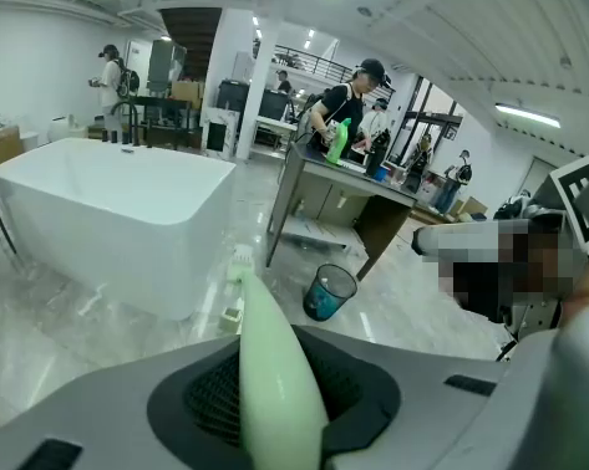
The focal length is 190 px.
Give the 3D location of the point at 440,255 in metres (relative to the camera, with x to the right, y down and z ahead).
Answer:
(0.135, 0.019, 0.154)

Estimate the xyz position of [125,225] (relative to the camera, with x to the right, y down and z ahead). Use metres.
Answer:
(-0.505, -0.027, 0.433)

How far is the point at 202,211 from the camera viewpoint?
0.617 metres

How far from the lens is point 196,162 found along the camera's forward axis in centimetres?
95.8

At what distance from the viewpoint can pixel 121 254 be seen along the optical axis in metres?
0.499

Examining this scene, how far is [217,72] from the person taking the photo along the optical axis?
257.9cm

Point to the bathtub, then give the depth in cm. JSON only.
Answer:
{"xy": [121, 213], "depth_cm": 41.3}

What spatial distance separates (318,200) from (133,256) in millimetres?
1241

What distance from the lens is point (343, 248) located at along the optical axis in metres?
1.741

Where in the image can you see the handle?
(275, 393)

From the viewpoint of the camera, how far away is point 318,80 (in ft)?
18.554

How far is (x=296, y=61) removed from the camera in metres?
5.267

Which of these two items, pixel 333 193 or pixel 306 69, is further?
pixel 306 69

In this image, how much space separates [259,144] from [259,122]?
1.930 ft

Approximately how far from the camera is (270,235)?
5.026ft

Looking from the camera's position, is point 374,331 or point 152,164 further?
point 374,331

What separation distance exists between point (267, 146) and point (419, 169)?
2.829 m

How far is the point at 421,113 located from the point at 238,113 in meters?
6.919

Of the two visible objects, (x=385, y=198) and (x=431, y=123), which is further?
(x=431, y=123)
